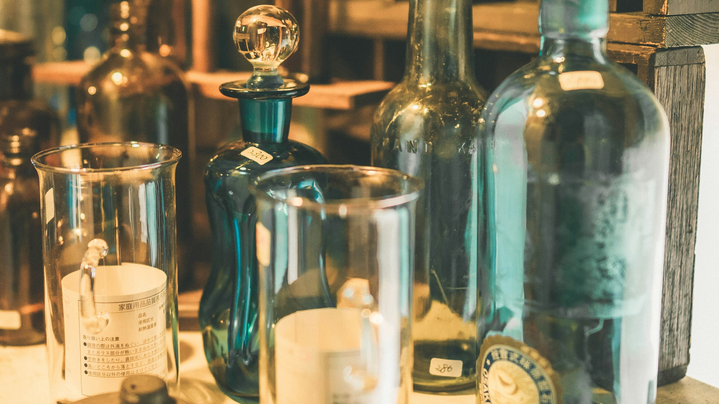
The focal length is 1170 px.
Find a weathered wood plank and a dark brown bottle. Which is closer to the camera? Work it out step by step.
Weathered wood plank: at (679, 198), depth ~ 63.5 cm
Dark brown bottle: at (143, 112), depth ~ 74.2 cm
Compare the depths: 63.5 < 74.2
Answer: weathered wood plank
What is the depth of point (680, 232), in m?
0.64
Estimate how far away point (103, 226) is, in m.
0.64
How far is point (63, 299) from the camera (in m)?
0.63
